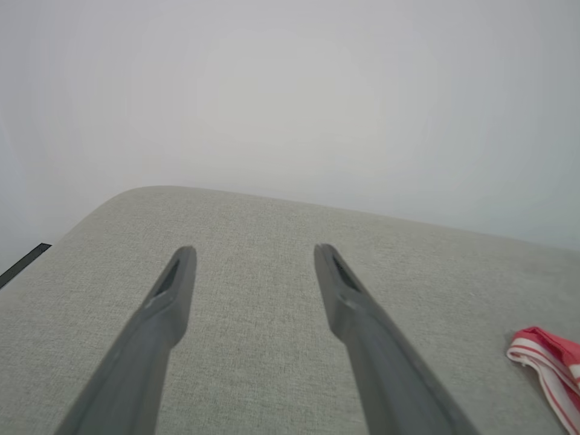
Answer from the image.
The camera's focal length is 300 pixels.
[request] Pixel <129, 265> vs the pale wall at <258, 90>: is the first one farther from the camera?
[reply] no
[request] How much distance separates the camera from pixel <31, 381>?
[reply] 18.0 cm
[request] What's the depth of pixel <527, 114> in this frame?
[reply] 55.1 cm
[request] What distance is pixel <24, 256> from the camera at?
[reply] 68.2 cm
